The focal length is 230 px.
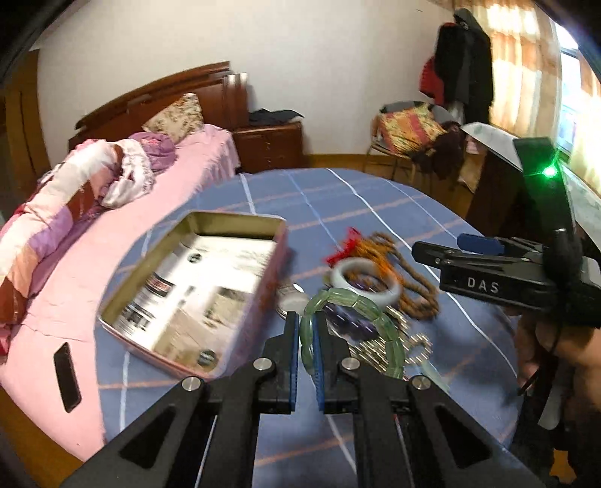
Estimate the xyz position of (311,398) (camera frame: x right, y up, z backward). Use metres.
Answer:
(0.007, -0.114, -0.166)

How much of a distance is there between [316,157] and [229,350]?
2.23 metres

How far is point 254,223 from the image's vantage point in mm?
288

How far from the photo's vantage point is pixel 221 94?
1.39m

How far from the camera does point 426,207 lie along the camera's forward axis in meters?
0.37

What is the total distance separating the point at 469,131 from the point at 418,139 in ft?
1.21

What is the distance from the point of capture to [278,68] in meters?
1.47

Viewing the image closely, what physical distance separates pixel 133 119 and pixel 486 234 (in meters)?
2.73

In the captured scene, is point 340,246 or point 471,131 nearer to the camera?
point 340,246

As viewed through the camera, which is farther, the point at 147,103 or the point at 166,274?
the point at 147,103

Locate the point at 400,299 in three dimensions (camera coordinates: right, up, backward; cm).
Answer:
(10.4, -4.3, -23.0)

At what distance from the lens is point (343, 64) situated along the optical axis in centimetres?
147.8

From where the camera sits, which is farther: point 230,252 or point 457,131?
point 457,131

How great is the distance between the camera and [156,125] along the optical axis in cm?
128.1

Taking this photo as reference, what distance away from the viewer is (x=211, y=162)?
1.09 metres

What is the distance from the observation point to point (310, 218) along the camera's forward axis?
13.80 inches

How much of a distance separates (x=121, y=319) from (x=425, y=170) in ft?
4.83
